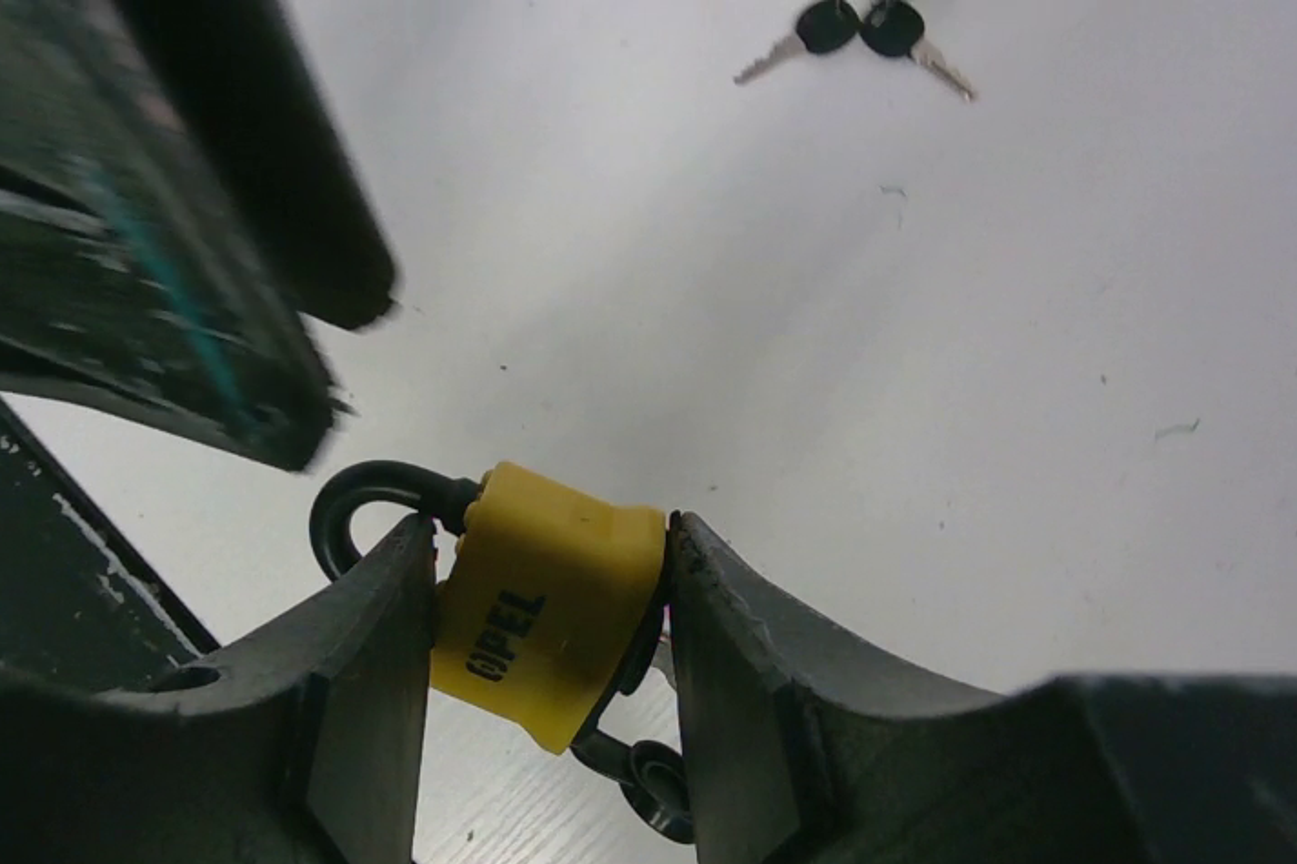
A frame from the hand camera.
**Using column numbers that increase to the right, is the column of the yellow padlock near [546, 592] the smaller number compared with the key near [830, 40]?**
Yes.

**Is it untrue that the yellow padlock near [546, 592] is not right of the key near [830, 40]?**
No.

